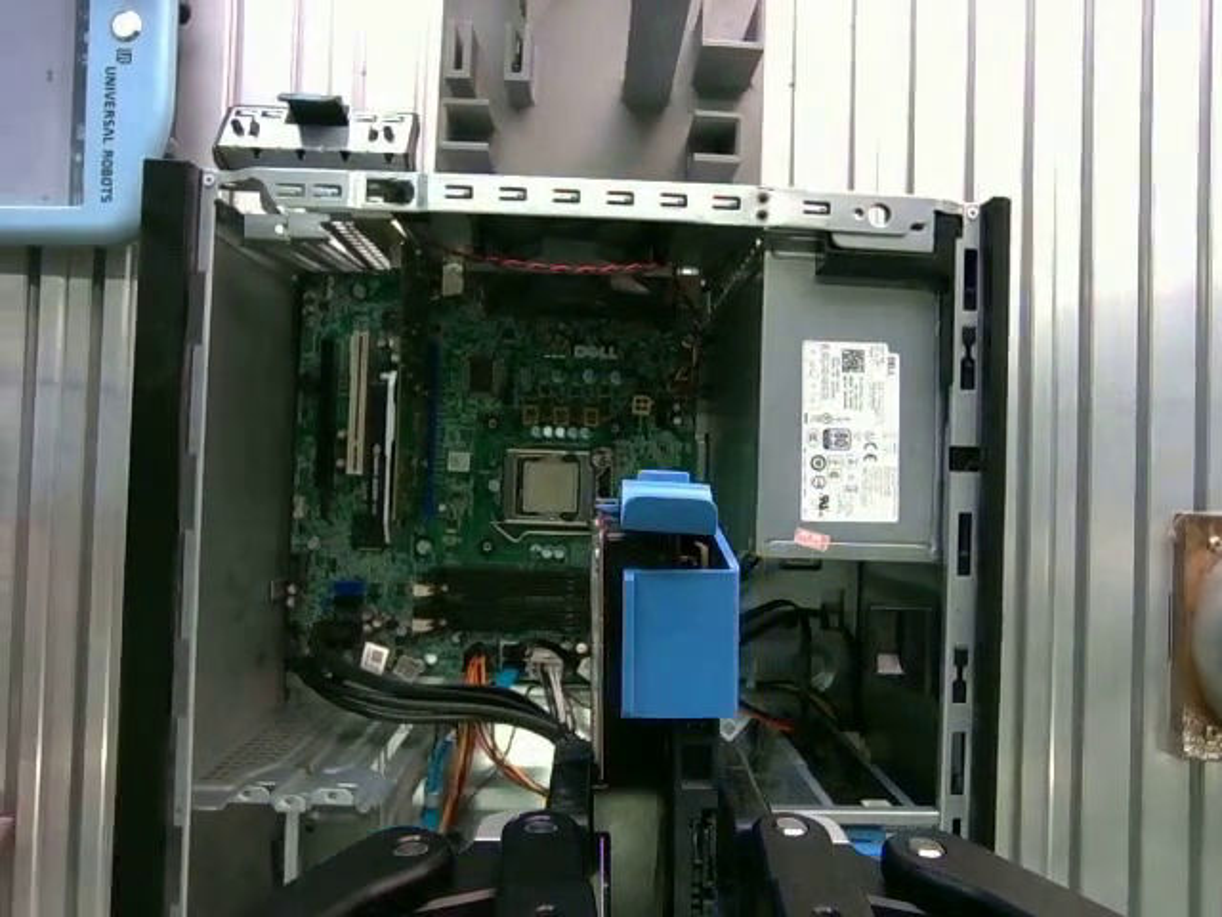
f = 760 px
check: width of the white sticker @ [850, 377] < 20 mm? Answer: no
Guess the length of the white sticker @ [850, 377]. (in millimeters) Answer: roughly 77 mm
